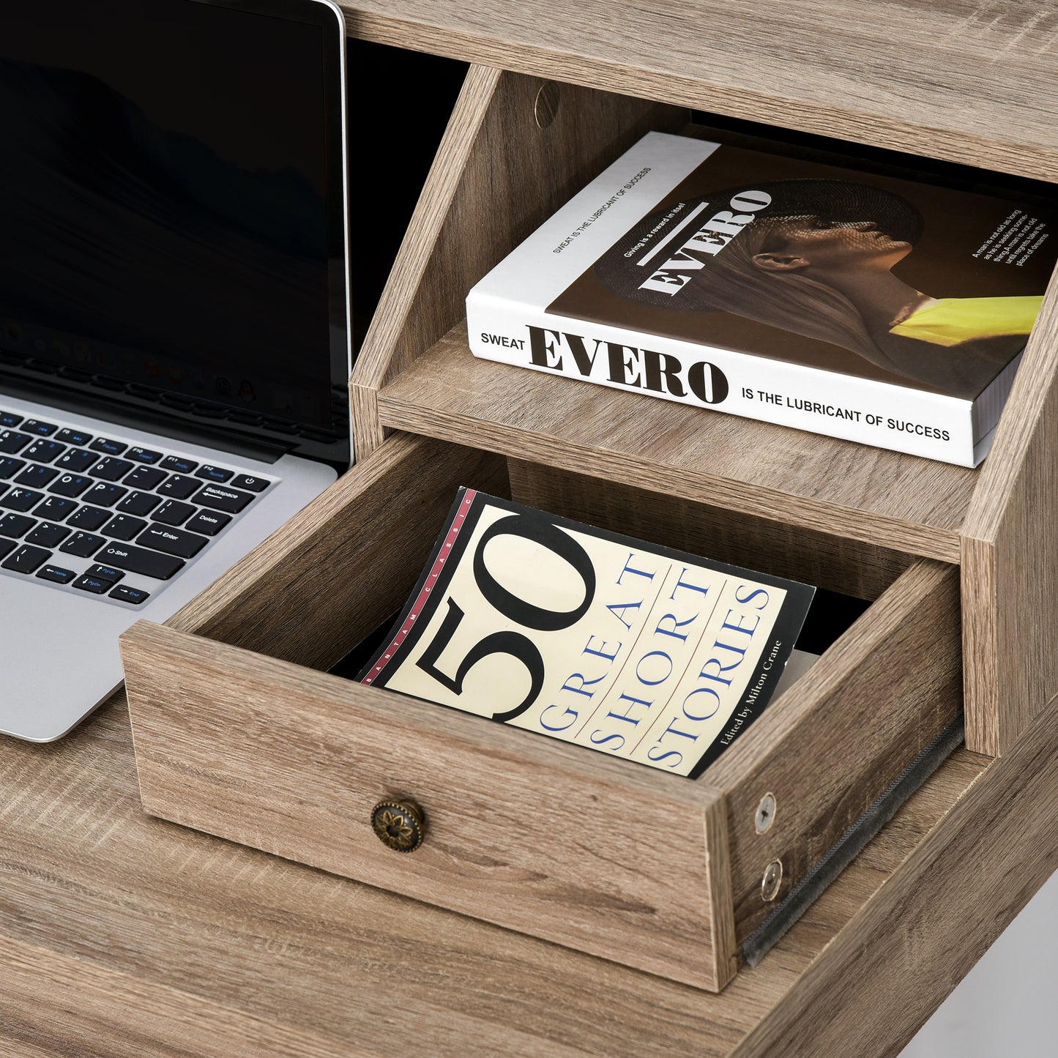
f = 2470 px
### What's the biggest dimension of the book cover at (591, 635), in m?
close to 0.165 m

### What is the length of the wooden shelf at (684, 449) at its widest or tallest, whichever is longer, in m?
About 0.247 m.

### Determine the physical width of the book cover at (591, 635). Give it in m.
0.087 m, roughly.

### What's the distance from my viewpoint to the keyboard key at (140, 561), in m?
About 1.116 m from the camera.

